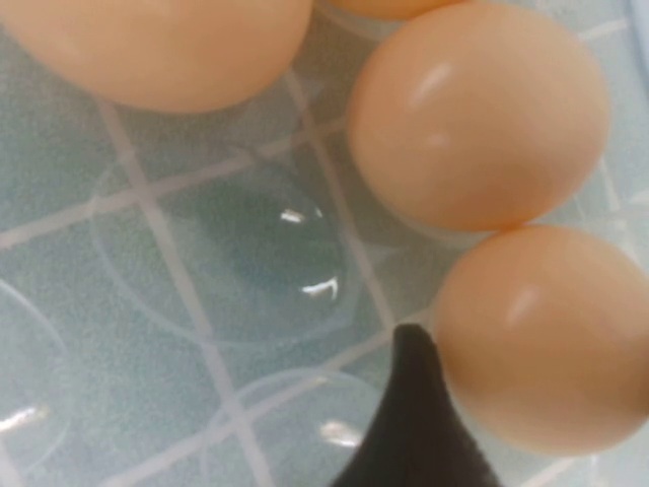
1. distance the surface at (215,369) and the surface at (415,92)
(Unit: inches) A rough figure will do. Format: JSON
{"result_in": 3}
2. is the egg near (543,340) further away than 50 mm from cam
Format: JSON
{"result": true}
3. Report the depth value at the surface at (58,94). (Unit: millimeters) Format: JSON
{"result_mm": 117}
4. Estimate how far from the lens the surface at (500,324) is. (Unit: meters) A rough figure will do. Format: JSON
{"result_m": 0.11}
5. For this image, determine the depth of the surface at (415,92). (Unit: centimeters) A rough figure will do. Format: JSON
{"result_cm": 11}
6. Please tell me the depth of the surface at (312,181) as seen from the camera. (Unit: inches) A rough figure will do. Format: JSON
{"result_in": 5}
